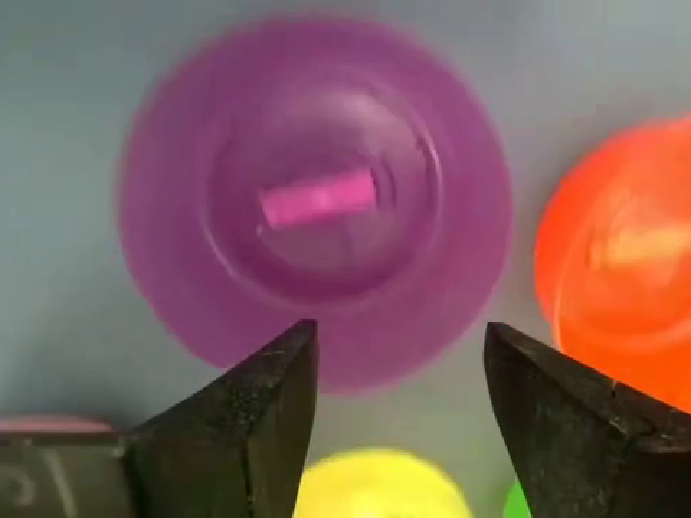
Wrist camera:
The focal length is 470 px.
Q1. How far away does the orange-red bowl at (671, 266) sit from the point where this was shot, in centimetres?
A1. Around 19.8 cm

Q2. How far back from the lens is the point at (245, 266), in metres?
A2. Around 0.195 m

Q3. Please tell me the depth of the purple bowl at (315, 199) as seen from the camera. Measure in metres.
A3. Around 0.183 m

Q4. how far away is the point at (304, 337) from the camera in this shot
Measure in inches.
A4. Around 3.7 in

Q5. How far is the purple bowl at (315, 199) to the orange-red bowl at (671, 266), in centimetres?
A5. Around 15.7 cm

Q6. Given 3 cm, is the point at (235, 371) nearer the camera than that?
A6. Nope

